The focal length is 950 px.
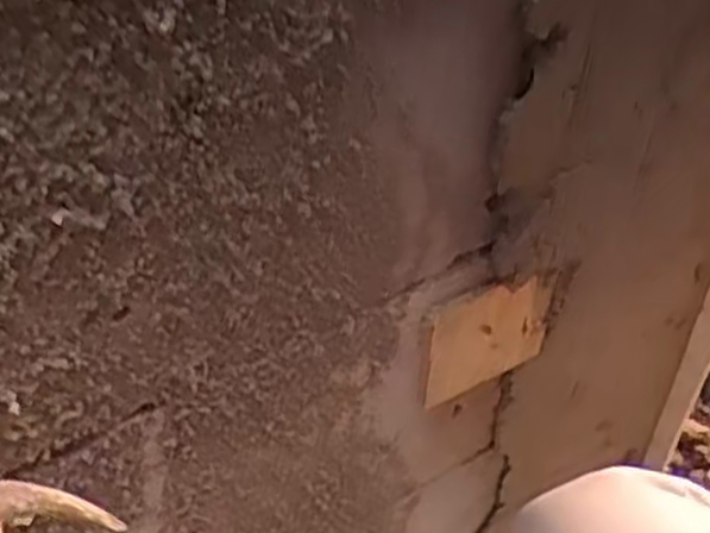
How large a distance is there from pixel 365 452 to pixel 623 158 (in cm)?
22.3

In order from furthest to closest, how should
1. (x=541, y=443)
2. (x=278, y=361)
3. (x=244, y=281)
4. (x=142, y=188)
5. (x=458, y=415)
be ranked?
(x=541, y=443)
(x=458, y=415)
(x=278, y=361)
(x=244, y=281)
(x=142, y=188)

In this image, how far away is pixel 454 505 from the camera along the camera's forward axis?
671 mm

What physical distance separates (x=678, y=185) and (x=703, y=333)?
224 millimetres

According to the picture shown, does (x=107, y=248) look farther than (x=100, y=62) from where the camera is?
Yes

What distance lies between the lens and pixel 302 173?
1.246 ft

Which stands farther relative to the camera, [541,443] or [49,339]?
[541,443]

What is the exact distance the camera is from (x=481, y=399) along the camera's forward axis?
583mm

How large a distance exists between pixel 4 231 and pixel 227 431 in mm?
179

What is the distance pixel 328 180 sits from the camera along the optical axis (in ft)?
1.283

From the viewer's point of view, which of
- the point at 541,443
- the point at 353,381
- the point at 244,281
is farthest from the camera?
the point at 541,443

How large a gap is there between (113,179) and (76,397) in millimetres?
110

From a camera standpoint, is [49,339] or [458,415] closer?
[49,339]

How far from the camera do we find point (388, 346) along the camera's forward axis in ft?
1.657

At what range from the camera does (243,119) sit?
0.345 m

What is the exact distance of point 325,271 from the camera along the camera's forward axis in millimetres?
430

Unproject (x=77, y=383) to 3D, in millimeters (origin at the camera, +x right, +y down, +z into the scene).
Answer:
(-113, 48, 389)

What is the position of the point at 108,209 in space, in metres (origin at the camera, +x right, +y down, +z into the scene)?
(-0.087, -0.020, 0.339)

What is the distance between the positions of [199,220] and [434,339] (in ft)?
0.651

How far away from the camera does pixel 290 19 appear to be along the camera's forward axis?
1.083 ft

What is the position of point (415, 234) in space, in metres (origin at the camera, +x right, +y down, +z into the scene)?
(0.030, -0.015, 0.463)

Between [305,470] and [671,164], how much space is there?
0.255 metres

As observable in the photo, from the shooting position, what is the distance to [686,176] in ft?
1.613
